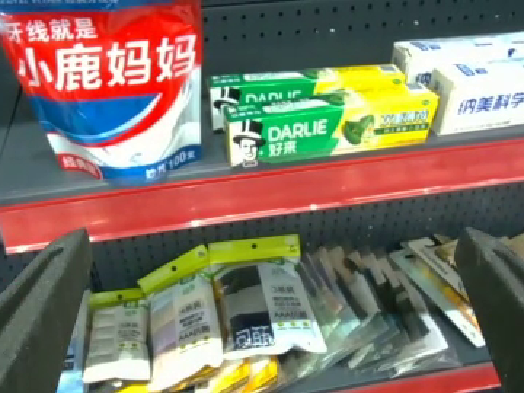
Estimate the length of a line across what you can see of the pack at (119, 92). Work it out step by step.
Physical size ≈ 13.0 cm
Edge pixels: (25, 92), (200, 92)
Size in the image = 200 - 25 = 175 px
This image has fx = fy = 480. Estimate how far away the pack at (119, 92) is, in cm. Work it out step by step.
Depth = focal length · physical size / size in the image = 480 · 13.0 / 175 = 35.7 cm
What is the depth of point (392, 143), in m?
0.427
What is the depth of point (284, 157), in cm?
40.9
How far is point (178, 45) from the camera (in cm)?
34.2
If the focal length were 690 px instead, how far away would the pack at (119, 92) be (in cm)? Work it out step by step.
Depth = focal length · physical size / size in the image = 690 · 13.0 / 175 = 51.3 cm
